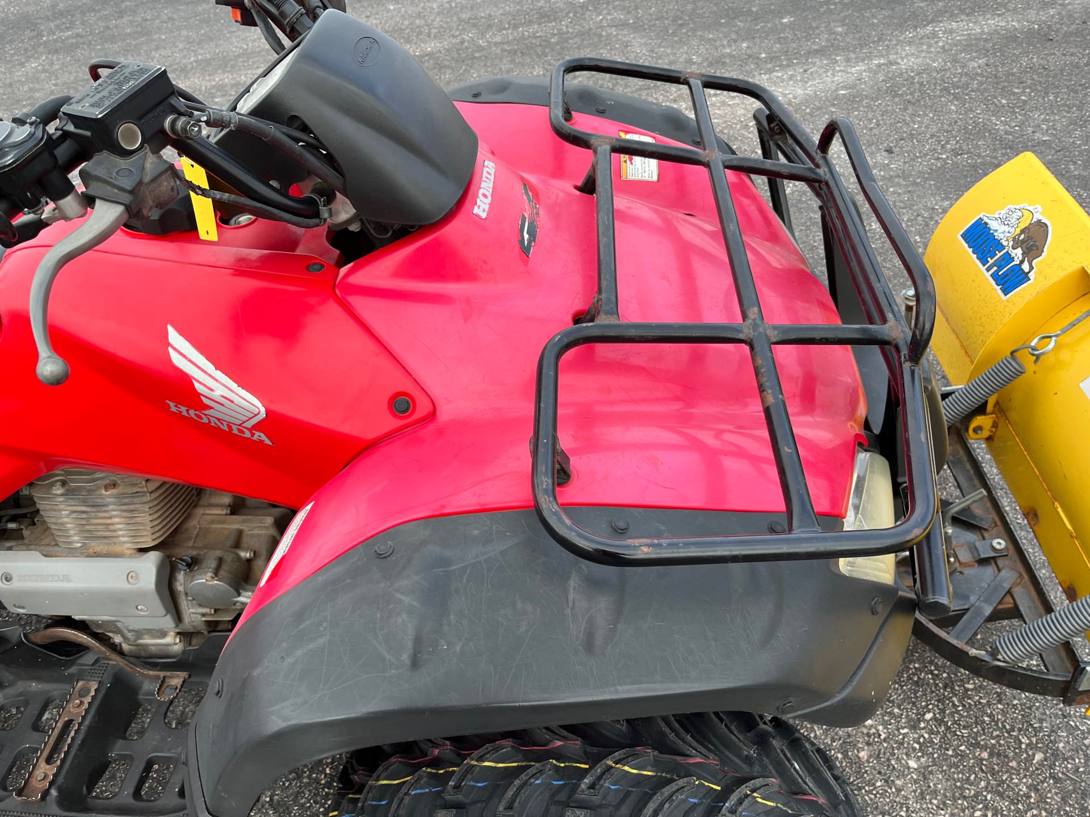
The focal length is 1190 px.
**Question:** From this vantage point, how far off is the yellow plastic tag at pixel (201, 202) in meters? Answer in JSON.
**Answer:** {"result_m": 1.044}

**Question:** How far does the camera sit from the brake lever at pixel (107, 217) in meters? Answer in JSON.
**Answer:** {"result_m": 0.931}

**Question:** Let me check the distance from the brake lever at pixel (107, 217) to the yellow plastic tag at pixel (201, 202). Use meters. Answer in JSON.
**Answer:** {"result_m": 0.124}

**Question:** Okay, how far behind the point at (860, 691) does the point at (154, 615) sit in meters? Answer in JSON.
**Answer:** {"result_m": 0.255}

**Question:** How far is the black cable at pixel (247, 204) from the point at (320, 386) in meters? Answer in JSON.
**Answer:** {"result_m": 0.175}

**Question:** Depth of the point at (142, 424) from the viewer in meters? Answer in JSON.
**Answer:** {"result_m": 1.135}

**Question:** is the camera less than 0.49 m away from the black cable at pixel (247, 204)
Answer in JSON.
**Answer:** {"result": false}

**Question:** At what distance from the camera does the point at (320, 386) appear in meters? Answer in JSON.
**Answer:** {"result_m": 1.089}

